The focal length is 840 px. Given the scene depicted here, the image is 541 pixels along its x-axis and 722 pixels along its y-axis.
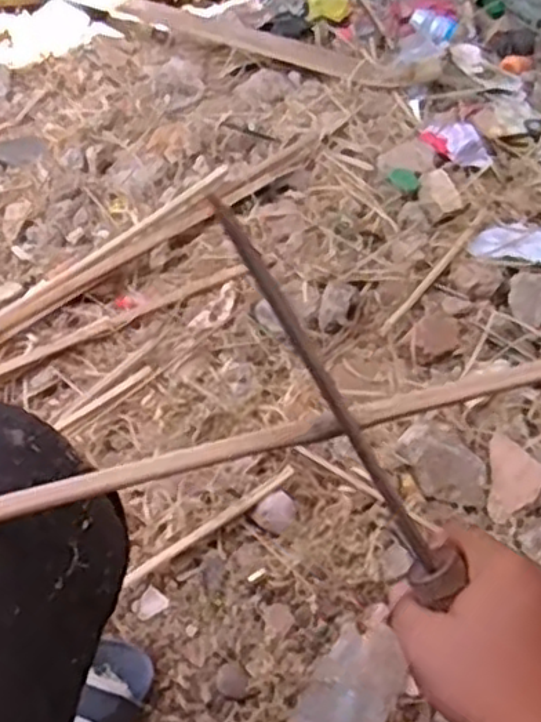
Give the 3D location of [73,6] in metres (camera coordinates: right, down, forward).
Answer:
(-0.319, -0.575, 1.383)

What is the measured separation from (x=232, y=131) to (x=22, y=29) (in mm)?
410

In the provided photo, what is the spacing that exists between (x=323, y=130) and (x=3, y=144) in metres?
0.462

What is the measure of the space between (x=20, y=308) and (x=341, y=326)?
1.273ft

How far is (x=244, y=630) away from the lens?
2.648ft

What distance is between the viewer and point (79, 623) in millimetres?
436

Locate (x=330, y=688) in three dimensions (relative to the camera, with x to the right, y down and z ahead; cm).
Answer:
(5.6, 30.6, 77.5)

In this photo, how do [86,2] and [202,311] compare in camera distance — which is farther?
[86,2]

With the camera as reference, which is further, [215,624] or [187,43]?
[187,43]

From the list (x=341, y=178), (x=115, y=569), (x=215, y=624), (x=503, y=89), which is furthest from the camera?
(x=503, y=89)

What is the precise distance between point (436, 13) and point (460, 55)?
9.9 centimetres

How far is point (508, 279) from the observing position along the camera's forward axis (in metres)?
1.059

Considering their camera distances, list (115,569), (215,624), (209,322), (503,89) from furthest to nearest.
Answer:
1. (503,89)
2. (209,322)
3. (215,624)
4. (115,569)

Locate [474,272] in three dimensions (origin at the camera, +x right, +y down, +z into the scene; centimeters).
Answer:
(25.7, -11.1, 106.5)

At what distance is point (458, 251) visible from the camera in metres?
1.089

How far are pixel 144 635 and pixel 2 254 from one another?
557 millimetres

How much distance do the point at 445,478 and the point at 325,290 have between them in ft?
0.965

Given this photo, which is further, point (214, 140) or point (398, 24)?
point (398, 24)

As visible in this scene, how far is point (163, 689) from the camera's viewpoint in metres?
0.772

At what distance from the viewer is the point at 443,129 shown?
3.985 feet

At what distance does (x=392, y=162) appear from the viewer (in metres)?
1.198

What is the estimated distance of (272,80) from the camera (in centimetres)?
133.5

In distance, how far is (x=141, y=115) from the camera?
1.261 metres
